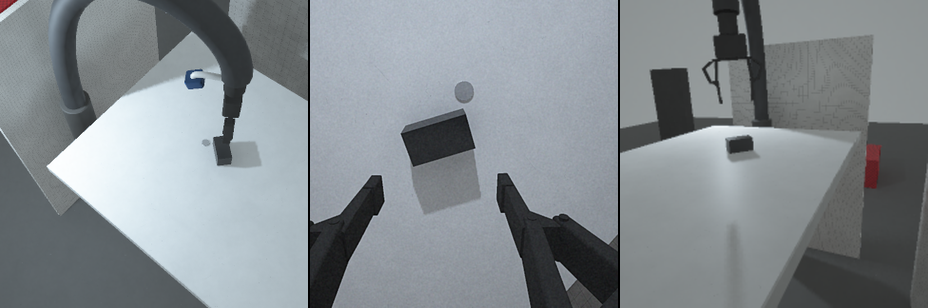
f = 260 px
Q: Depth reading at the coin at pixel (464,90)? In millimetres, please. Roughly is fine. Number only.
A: 287
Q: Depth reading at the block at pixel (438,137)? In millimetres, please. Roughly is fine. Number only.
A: 265
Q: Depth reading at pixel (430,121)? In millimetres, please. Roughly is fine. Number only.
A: 274
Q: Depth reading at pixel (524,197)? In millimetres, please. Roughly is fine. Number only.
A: 339
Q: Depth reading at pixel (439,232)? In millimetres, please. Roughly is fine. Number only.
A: 345
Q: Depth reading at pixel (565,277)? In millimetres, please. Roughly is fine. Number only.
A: 387
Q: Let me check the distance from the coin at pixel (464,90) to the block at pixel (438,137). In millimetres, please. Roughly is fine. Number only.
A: 63
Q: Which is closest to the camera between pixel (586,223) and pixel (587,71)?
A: pixel (587,71)
